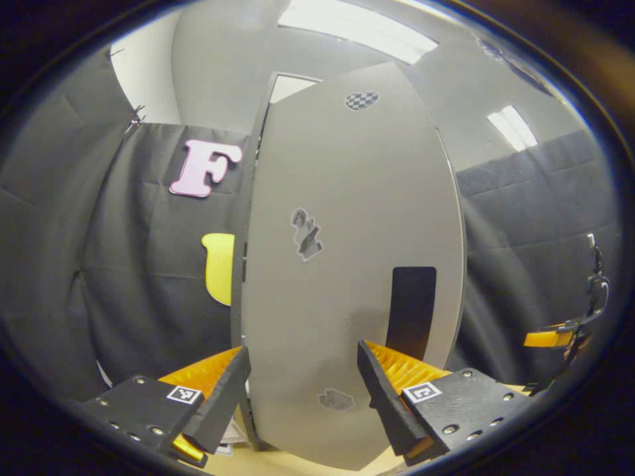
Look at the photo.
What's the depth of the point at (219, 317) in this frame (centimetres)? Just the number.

69.4

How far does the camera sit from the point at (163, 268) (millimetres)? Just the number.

611

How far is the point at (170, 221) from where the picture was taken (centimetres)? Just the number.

66.5

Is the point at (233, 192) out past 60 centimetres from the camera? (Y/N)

Y

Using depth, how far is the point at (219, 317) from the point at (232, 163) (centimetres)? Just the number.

77.0

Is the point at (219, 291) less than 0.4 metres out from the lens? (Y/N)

N

